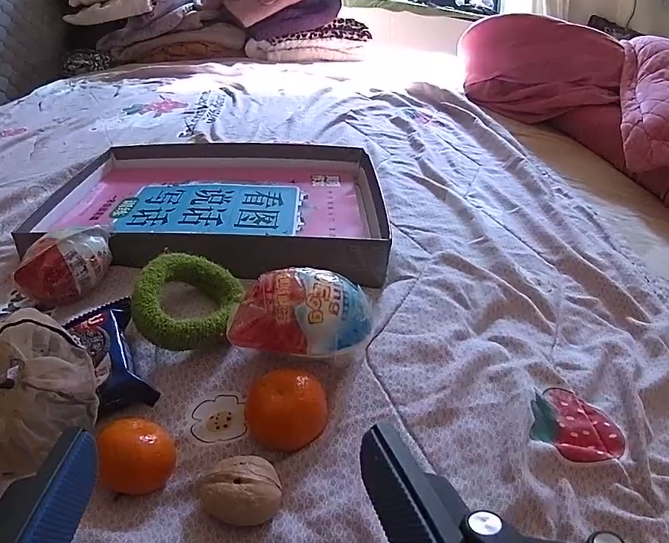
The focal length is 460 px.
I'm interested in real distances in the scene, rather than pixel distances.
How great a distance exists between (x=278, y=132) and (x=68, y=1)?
1.187 m

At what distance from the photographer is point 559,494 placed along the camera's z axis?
19.5 centimetres

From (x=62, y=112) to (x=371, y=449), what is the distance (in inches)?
33.95

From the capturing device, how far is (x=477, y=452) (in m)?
0.215

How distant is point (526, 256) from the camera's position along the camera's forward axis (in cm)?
38.3

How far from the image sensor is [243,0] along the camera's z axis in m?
1.196

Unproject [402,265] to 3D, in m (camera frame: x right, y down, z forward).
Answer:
(0.053, -0.005, 0.359)

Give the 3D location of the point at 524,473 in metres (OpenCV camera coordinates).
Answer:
(0.100, 0.095, 0.200)

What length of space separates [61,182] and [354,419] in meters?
0.443

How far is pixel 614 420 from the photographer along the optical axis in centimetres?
23.8

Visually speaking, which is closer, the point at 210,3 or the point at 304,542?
the point at 304,542

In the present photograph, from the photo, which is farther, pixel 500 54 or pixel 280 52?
pixel 280 52

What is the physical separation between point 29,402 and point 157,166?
0.392 metres

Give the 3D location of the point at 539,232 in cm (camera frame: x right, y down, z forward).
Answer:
(20.6, -4.1, 42.5)

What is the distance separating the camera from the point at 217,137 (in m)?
0.601

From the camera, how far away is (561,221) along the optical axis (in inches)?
17.71

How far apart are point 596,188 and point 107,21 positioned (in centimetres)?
137.5

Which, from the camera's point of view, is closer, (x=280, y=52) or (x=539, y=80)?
(x=539, y=80)

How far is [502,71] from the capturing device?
2.842 ft

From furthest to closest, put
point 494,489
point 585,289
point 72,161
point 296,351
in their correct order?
point 72,161 → point 585,289 → point 296,351 → point 494,489

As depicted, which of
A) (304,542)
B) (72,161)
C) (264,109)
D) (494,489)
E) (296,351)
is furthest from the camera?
(264,109)

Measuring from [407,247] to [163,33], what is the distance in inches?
50.27

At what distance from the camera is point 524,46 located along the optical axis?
2.713 feet
